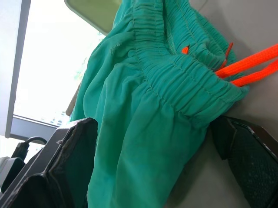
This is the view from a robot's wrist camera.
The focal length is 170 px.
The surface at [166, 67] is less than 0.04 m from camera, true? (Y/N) N.
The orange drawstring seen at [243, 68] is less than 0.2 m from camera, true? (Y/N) Y.
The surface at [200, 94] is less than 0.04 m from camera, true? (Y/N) N.
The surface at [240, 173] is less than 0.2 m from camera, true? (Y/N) Y.
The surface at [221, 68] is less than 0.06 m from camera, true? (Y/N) N.
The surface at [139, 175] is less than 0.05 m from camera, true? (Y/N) N.
